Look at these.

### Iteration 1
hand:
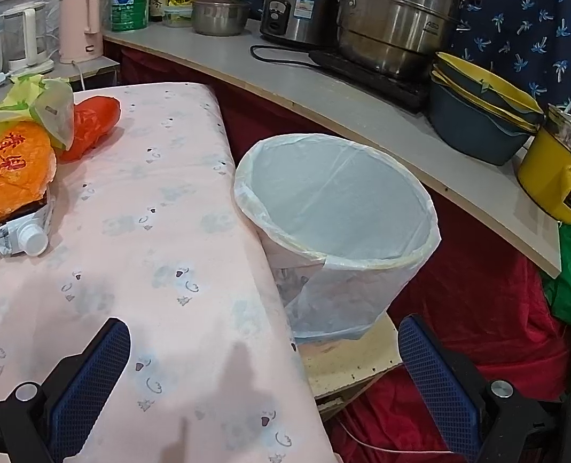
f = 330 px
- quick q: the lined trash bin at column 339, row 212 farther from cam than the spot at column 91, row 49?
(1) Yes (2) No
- 2
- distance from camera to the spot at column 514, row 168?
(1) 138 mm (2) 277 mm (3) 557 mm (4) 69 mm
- 3
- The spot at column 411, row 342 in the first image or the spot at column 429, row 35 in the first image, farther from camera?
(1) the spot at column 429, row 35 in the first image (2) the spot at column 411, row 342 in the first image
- 1

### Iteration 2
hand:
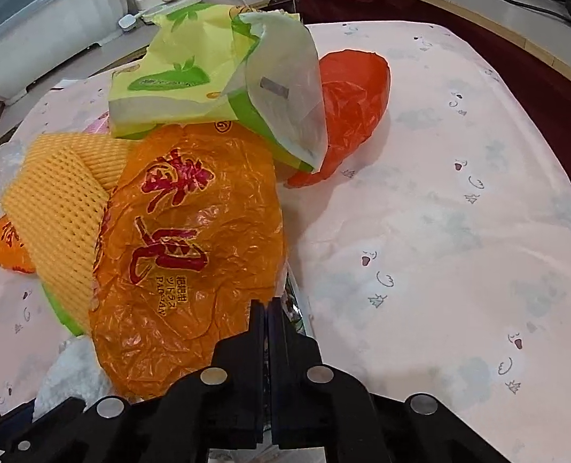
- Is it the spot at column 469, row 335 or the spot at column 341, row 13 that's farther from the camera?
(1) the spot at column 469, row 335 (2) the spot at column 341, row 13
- 2

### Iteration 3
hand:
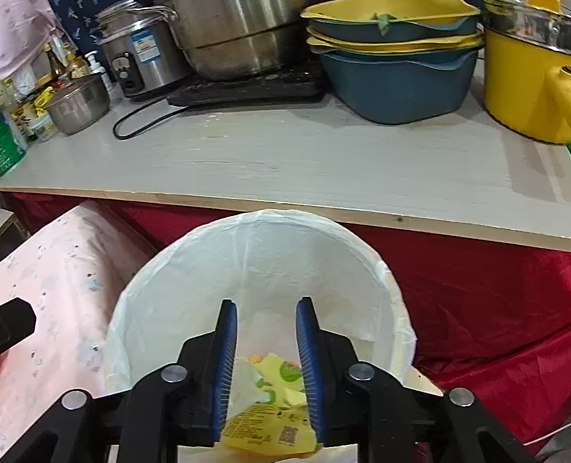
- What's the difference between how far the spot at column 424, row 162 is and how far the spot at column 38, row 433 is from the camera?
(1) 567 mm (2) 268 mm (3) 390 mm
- 2
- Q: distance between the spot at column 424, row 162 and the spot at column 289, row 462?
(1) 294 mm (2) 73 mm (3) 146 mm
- 1

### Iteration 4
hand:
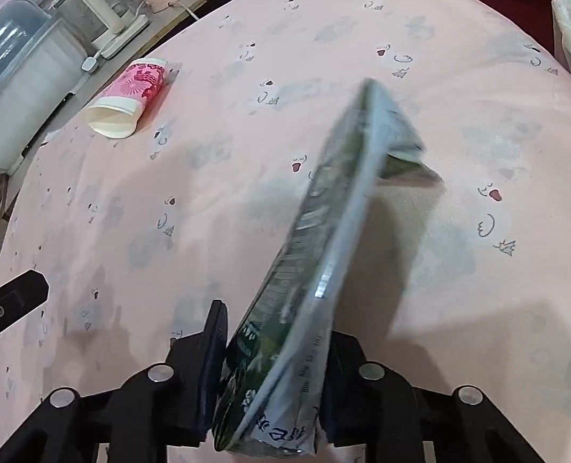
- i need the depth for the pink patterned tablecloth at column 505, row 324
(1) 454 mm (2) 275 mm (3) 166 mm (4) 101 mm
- 4
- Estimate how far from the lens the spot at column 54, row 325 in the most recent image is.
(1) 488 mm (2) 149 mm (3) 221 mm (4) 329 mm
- 3
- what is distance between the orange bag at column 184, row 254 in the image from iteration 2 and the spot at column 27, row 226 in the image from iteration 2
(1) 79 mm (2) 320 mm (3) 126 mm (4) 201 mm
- 3
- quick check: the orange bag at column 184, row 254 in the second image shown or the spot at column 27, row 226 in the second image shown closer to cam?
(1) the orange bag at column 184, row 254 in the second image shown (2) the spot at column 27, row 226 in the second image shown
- 1
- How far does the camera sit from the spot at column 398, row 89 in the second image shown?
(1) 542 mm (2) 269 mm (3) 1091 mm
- 2
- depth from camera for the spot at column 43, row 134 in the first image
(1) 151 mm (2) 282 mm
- 2
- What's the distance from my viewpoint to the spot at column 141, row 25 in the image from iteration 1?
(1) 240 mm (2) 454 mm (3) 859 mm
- 3
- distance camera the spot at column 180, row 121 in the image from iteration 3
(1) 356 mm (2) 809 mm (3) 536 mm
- 3
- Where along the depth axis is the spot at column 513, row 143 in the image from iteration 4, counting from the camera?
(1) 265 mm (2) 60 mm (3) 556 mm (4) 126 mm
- 4
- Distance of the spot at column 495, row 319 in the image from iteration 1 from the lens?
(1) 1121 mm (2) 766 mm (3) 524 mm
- 3
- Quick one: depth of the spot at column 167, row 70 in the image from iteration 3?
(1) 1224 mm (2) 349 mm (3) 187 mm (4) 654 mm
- 4
